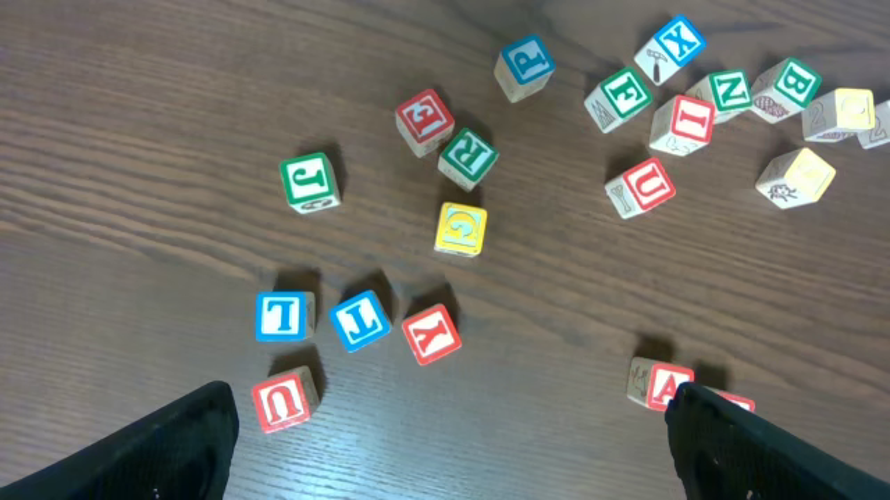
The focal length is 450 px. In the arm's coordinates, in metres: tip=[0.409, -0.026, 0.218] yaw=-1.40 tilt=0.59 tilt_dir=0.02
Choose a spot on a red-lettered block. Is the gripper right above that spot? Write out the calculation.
Red-lettered block: at (431, 332)
Going straight down, the gripper lands at: (415, 341)
Error right in the image ≈ 0.010 m
Error up in the image ≈ 0.005 m
Image right, in the arm's axes = (cos(yaw), sin(yaw)) = (cos(-1.40), sin(-1.40)) = (0.170, -0.985)
Image up, in the arm's axes = (-sin(yaw), cos(yaw)) = (0.985, 0.170)
Move = error right * image right + error up * image up = 0.010 * (0.170, -0.985) + 0.005 * (0.985, 0.170) = (0.007, -0.009) m
Goal = tip + move = (0.409, -0.026) + (0.007, -0.009) = (0.416, -0.035) m
Distance to move = sqrt(0.007^2 + (-0.009)^2) = 0.011 m
Lined up (within 0.02 m)? 0.011 < 0.02, so yes
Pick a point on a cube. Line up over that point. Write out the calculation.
Cube: at (677, 43)
Going straight down, the gripper lands at: (415, 341)
Error right in the image ≈ 0.181 m
Error up in the image ≈ 0.210 m
Image right, in the arm's axes = (cos(yaw), sin(yaw)) = (cos(-1.40), sin(-1.40)) = (0.170, -0.985)
Image up, in the arm's axes = (-sin(yaw), cos(yaw)) = (0.985, 0.170)
Move = error right * image right + error up * image up = 0.181 * (0.170, -0.985) + 0.210 * (0.985, 0.170) = (0.238, -0.143) m
Goal = tip + move = (0.409, -0.026) + (0.238, -0.143) = (0.647, -0.169) m
Distance to move = sqrt(0.238^2 + (-0.143)^2) = 0.278 m
Lined up to begin with (within 0.02 m)? 0.278 >= 0.02, so no
